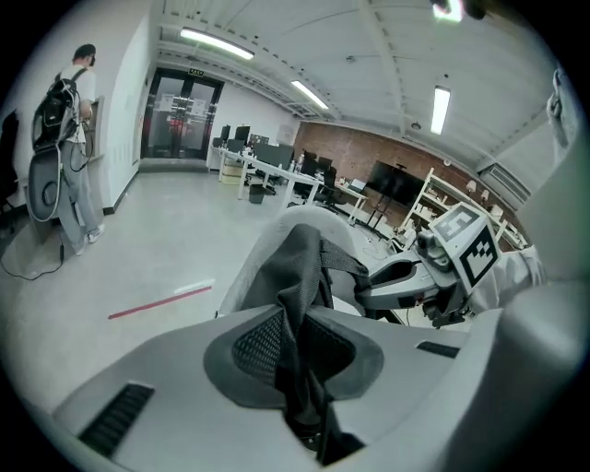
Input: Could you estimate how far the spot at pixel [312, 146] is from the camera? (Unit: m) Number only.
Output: 4.311
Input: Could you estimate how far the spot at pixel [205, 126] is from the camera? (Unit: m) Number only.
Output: 2.800
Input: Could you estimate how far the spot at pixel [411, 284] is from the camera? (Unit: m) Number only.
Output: 0.127
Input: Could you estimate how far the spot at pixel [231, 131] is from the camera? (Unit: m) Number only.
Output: 3.274
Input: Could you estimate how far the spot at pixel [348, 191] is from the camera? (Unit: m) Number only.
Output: 3.319
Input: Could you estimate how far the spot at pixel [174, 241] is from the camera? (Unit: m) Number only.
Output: 1.097
